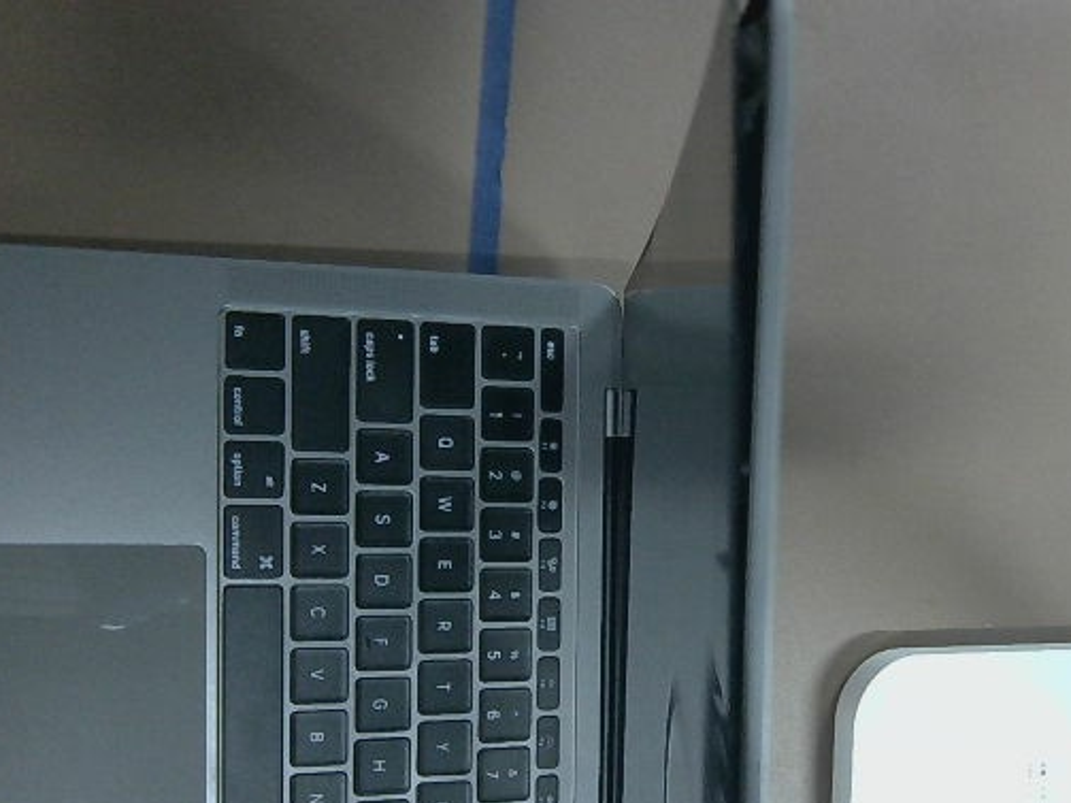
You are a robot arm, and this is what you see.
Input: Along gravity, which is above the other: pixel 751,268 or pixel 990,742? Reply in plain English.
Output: It's pixel 751,268.
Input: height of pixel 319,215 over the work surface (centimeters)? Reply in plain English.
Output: It's 0.0 cm up.
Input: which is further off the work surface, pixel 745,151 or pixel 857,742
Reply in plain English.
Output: Pixel 745,151 is higher.
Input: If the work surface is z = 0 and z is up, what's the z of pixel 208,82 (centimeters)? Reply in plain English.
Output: It's 0.0 cm up.
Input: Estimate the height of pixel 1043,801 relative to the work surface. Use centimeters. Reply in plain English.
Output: Its height is 2.0 cm.
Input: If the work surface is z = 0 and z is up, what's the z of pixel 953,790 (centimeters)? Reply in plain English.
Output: Its height is 1.9 cm.
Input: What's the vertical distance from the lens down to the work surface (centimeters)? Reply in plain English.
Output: The camera is at 33.5 cm.
